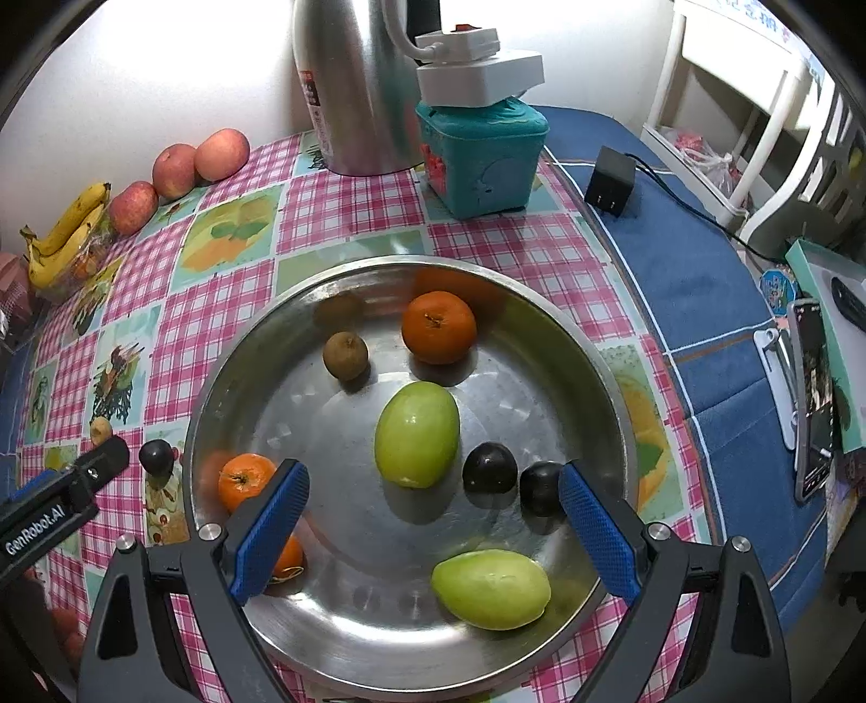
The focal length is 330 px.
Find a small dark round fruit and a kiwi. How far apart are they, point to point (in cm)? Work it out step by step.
Small dark round fruit: pixel (488, 467), depth ~ 15.0 cm
Kiwi: pixel (344, 355), depth ~ 17.4 cm
Gap across the image ~ 9.1 cm
Depth gap = 17.4 - 15.0 = 2.4 cm
Distance = sqrt(gap across the image**2 + depth gap**2) = sqrt(9.1**2 + 2.4**2) = 9.4 cm
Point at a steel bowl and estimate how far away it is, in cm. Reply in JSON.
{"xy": [362, 623], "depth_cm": 13.4}
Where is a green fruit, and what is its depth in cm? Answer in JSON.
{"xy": [494, 589], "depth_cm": 11.3}
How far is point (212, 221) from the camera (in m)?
0.263
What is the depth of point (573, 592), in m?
0.118
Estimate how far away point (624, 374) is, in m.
0.183
